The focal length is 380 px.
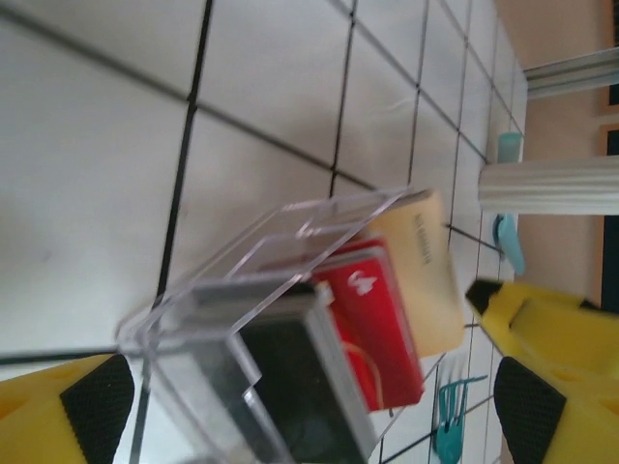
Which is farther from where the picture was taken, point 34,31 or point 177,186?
point 177,186

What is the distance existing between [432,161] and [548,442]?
0.296m

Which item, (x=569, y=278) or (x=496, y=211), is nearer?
(x=496, y=211)

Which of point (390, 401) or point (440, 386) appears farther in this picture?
point (440, 386)

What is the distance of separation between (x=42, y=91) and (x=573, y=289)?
2.311ft

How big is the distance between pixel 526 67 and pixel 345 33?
559 mm

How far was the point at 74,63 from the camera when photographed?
0.123m

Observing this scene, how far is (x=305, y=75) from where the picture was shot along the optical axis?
0.208m

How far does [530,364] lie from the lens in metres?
0.083

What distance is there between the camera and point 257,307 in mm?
130

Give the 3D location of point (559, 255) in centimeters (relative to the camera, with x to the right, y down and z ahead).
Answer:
(40.7, 3.5, 61.3)

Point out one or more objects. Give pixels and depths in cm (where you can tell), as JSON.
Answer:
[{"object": "cream card", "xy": [426, 270], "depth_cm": 17.6}, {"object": "black card", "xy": [300, 397], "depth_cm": 14.2}, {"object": "tray", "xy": [222, 320]}, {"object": "red card", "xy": [381, 320], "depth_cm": 16.0}]

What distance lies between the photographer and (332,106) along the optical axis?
227mm

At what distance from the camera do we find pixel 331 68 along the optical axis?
8.90 inches

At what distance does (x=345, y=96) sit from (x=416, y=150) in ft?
0.343

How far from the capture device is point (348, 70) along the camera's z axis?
239mm

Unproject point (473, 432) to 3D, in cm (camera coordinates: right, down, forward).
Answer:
(20.4, 24.4, 46.6)

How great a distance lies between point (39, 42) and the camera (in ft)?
0.379
